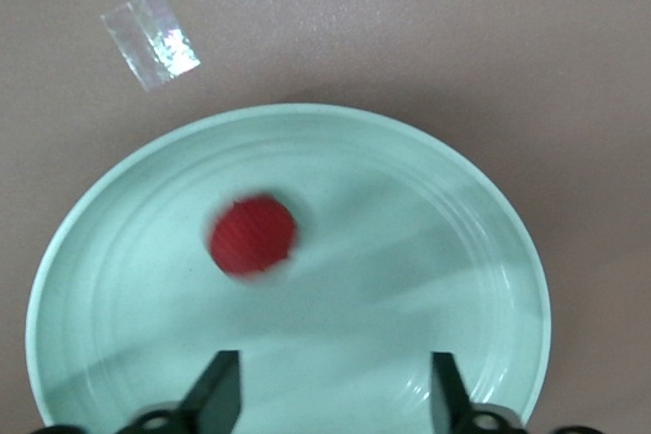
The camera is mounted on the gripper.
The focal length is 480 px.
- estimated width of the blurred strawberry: 0.032 m.
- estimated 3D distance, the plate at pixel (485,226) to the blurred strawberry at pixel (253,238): 0.089 m.
